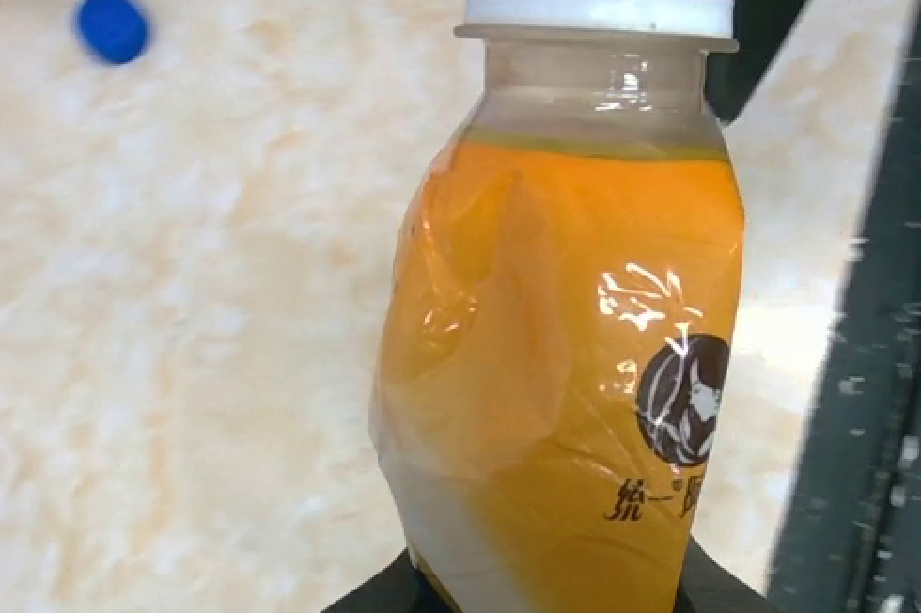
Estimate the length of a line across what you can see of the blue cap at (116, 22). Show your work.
Actual span ≈ 2.8 cm
Edge pixels: (88, 47), (136, 5)
Span in pixels = √((136 − 88)² + (47 − 5)²) = 64 px
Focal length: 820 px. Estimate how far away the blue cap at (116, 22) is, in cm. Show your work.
Depth = focal length × actual span ÷ span in pixels = 820 × 2.8 ÷ 64 = 35.9 cm
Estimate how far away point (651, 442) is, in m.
0.08
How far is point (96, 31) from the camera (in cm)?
35.6
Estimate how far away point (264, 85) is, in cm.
36.2
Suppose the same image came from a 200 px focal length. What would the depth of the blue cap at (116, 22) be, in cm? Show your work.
Depth = focal length × actual span ÷ span in pixels = 200 × 2.8 ÷ 64 = 8.8 cm
